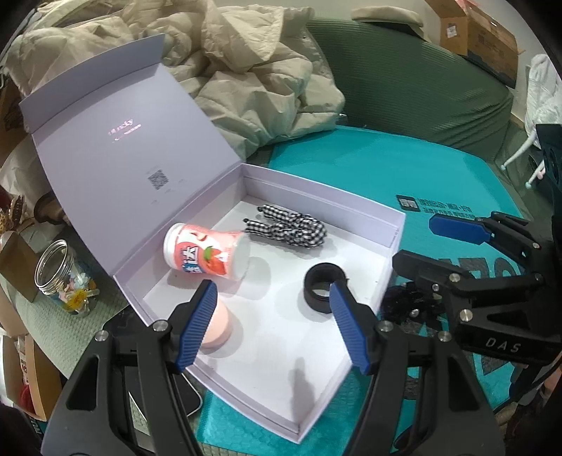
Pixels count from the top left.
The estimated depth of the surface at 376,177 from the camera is 0.354 m.
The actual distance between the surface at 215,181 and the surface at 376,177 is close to 0.277 m.
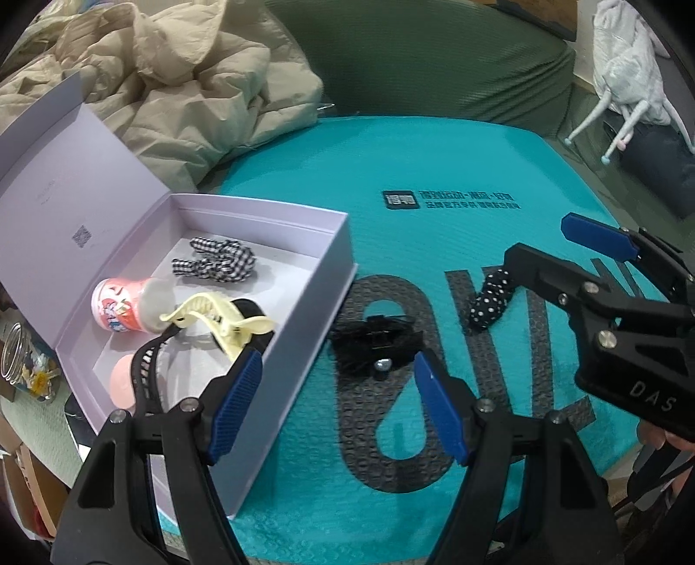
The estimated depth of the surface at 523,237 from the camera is 0.251 m.
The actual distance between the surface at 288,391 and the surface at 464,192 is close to 0.302 m.
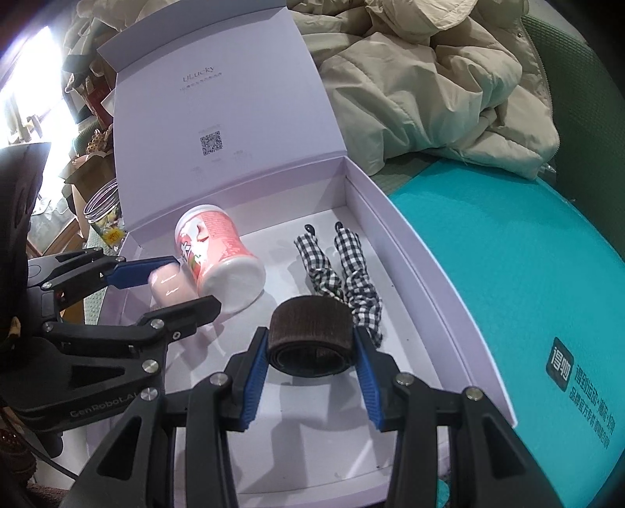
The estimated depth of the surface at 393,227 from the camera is 0.146 m.
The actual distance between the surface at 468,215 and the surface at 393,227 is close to 0.134 m.
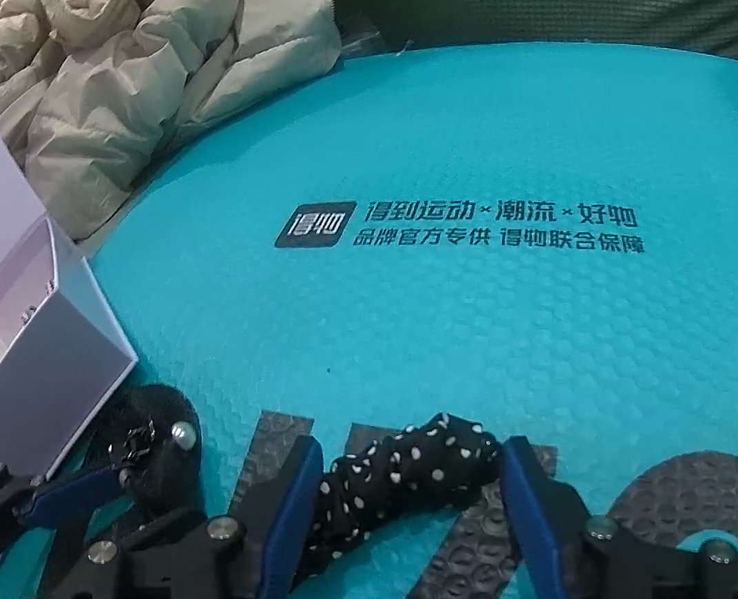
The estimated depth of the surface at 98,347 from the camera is 0.173 m.
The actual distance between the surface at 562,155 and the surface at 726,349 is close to 0.143 m.
